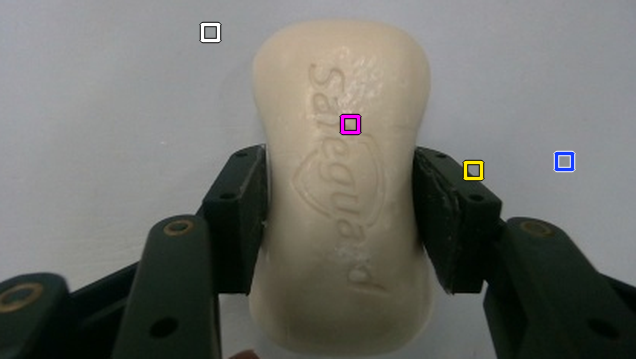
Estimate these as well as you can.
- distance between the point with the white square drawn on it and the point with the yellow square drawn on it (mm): 104
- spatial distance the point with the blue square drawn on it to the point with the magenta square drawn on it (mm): 89
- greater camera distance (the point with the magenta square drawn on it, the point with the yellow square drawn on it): point with the yellow square drawn on it
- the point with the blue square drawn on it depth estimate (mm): 117
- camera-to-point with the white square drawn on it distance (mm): 117
